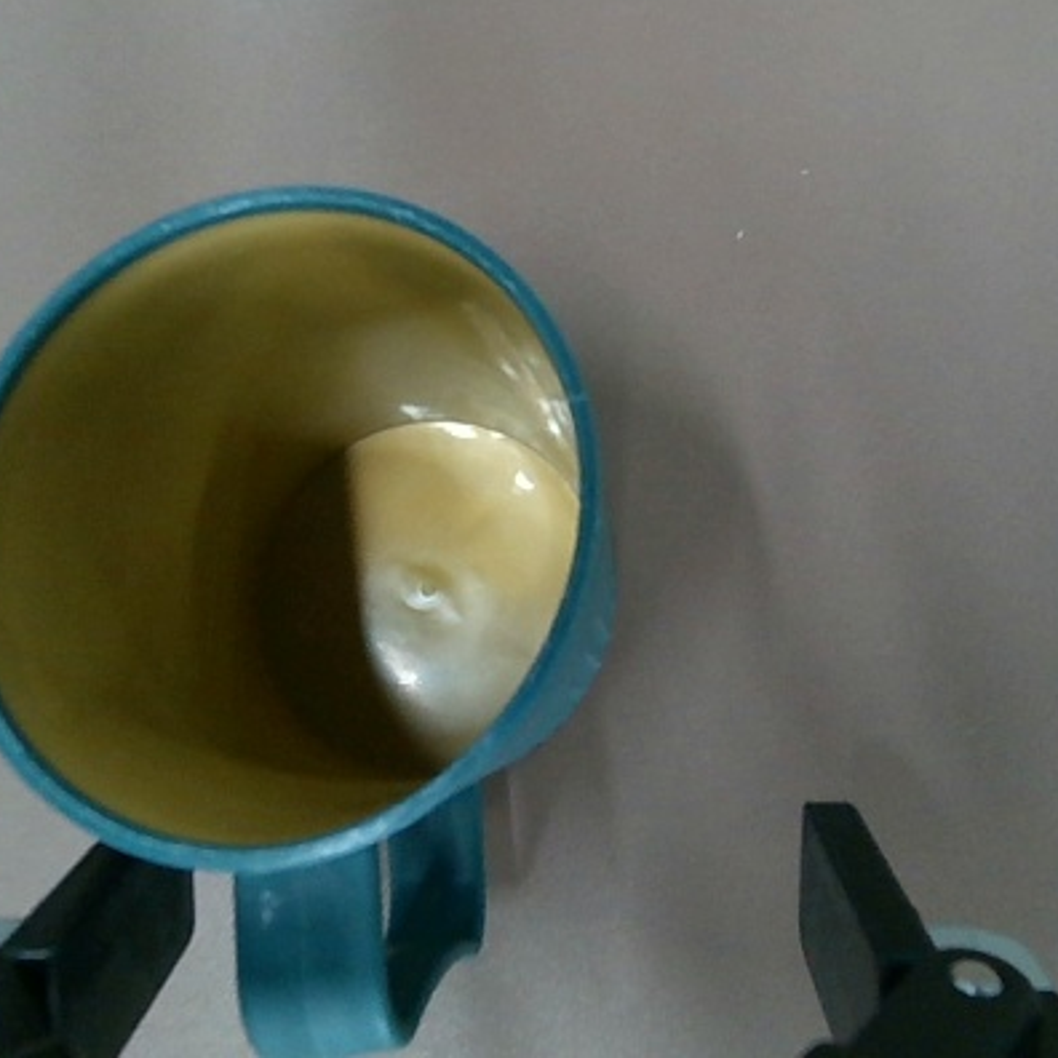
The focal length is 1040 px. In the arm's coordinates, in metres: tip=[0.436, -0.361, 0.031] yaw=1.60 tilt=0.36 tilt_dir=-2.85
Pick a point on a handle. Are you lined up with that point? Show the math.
Handle: at (340, 971)
Going straight down, the gripper lands at: (531, 798)
Error right in the image ≈ -0.015 m
Error up in the image ≈ -0.015 m
Image right, in the arm's axes = (cos(yaw), sin(yaw)) = (cos(1.60), sin(1.60)) = (-0.029, 1.000)
Image up, in the arm's axes = (-sin(yaw), cos(yaw)) = (-1.000, -0.029)
Move = error right · image right + error up · image up = -0.015 · (-0.029, 1.000) + (-0.015) · (-1.000, -0.029) = (0.015, -0.015) m
Goal = tip + move = (0.436, -0.361) + (0.015, -0.015) = (0.451, -0.376) m
Distance to move = √(0.015² + (-0.015)²) = 0.021 m
Lined up (within 0.02 m)? 0.021 ≥ 0.02, so no
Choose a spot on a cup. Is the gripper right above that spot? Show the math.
Cup: at (276, 551)
Going straight down, the gripper lands at: (531, 798)
Error right in the image ≈ -0.048 m
Error up in the image ≈ 0.047 m
Image right, in the arm's axes = (cos(yaw), sin(yaw)) = (cos(1.60), sin(1.60)) = (-0.029, 1.000)
Image up, in the arm's axes = (-sin(yaw), cos(yaw)) = (-1.000, -0.029)
Move = error right · image right + error up · image up = -0.048 · (-0.029, 1.000) + 0.047 · (-1.000, -0.029) = (-0.046, -0.049) m
Goal = tip + move = (0.436, -0.361) + (-0.046, -0.049) = (0.390, -0.410) m
Distance to move = √((-0.046)² + (-0.049)²) = 0.067 m
Lined up (within 0.02 m)? 0.067 ≥ 0.02, so no
